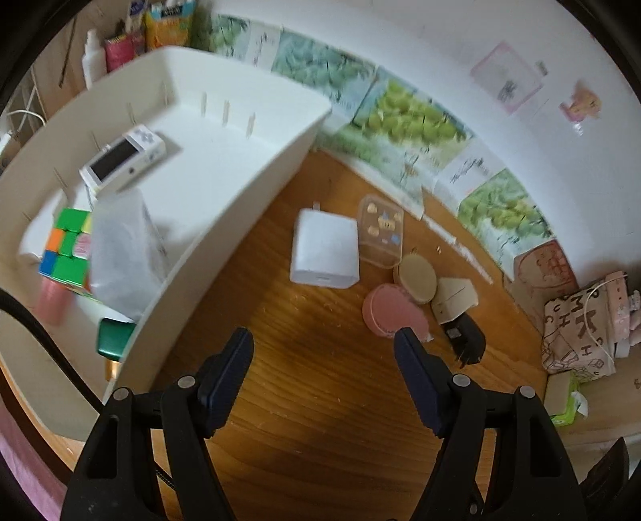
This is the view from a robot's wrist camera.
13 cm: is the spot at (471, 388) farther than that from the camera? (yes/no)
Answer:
no
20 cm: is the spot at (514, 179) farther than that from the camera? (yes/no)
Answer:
yes
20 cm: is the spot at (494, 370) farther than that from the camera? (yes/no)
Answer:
yes
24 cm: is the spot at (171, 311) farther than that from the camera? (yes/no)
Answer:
no
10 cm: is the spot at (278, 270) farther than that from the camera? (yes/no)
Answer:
yes
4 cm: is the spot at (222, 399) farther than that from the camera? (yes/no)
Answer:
yes
